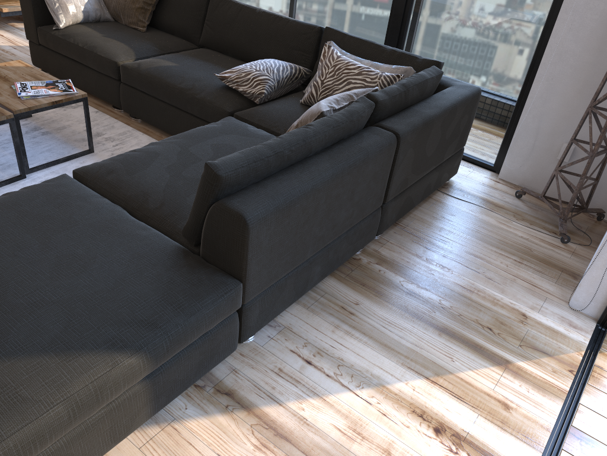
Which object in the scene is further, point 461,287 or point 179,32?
point 179,32

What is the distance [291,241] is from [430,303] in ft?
2.49

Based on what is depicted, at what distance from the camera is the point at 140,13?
3760 millimetres

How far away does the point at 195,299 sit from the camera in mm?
1613

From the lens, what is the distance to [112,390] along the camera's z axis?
1.39 meters

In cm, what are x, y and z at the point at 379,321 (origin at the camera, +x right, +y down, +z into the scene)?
(31, 35, 214)

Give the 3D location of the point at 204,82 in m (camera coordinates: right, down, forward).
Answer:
(-0.58, -0.89, 3.07)

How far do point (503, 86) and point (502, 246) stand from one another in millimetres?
1093

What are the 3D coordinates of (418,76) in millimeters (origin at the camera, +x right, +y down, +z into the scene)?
(565, -785, 2587)

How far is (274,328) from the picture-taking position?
2.04m

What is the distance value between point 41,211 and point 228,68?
1812 mm

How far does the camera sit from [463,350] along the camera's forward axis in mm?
2062

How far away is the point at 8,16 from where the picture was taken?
16.3ft

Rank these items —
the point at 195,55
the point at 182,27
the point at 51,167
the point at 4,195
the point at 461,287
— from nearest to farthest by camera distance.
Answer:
the point at 4,195 → the point at 461,287 → the point at 51,167 → the point at 195,55 → the point at 182,27

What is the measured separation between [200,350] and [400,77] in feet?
5.84

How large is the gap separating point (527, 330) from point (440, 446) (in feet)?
2.50

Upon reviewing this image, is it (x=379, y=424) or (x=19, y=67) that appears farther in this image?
(x=19, y=67)

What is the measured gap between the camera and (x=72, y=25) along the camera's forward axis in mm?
3687

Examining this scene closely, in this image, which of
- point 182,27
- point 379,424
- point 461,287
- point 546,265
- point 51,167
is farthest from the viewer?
point 182,27

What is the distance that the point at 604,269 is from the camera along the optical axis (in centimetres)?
221

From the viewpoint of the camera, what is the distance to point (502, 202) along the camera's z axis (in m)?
3.09

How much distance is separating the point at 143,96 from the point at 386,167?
175cm

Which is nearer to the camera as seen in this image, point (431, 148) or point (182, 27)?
point (431, 148)
